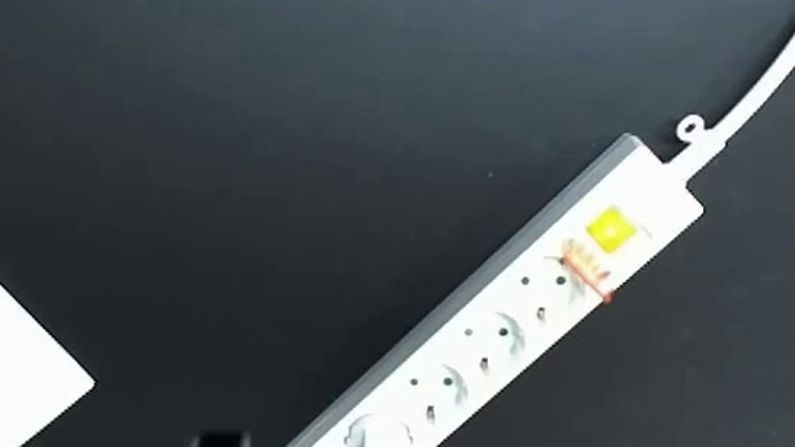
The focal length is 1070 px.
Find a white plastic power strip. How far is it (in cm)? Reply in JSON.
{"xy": [628, 207], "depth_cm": 54.9}
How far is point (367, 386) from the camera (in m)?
0.613
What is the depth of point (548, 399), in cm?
62.8
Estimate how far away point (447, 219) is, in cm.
58.8
